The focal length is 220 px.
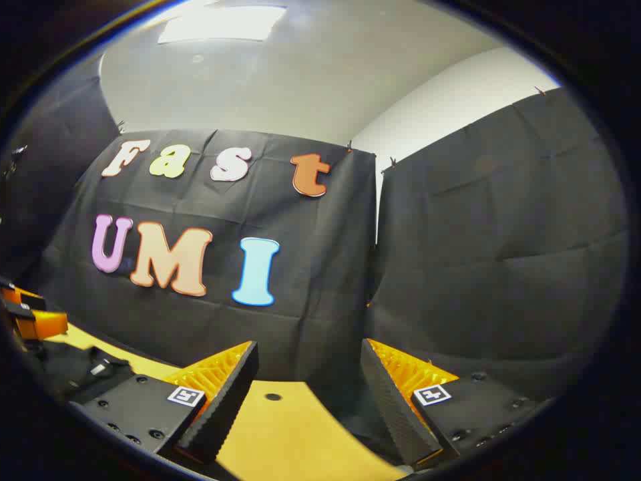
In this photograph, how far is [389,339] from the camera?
2.277 ft

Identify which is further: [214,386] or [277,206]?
[277,206]

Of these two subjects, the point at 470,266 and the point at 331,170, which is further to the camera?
the point at 331,170

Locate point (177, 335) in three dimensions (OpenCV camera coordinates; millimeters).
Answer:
(-535, 391, 626)

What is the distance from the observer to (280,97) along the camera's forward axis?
171.7 centimetres

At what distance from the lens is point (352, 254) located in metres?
0.915

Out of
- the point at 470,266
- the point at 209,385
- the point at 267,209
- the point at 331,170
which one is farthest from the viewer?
the point at 331,170

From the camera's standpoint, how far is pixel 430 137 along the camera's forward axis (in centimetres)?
109.6

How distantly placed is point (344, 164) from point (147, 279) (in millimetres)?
1127

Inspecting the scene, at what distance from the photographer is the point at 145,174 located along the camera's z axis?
794 millimetres

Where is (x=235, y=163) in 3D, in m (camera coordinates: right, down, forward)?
(-0.407, -0.441, 0.970)

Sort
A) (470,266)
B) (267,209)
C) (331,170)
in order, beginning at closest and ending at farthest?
1. (470,266)
2. (267,209)
3. (331,170)

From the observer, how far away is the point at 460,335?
0.483 meters

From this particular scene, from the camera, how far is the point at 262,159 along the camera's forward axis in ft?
3.334

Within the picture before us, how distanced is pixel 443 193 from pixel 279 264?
0.723 metres

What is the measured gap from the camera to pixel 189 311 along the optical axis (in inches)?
26.68

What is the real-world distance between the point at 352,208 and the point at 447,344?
756 mm

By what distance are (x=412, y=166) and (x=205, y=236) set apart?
1.013m

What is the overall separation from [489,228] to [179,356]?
1.188 meters

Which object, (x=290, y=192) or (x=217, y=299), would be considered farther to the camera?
(x=290, y=192)

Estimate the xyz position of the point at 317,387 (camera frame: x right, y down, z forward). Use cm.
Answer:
(-0.1, 62.1, 65.7)

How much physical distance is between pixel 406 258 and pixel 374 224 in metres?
0.277

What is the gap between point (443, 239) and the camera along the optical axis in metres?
0.687
